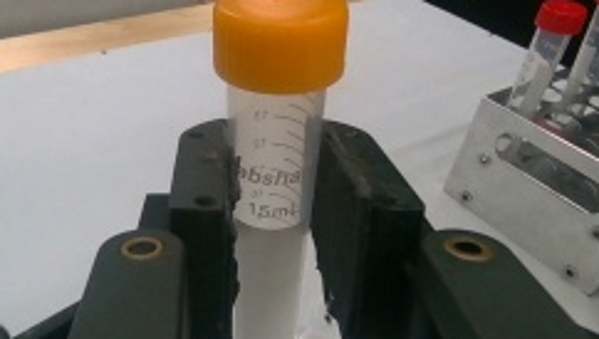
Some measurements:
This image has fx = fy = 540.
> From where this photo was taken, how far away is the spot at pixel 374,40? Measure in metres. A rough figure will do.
about 0.56 metres
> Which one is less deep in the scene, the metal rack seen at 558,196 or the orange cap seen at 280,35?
the orange cap
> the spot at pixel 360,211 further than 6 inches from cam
no
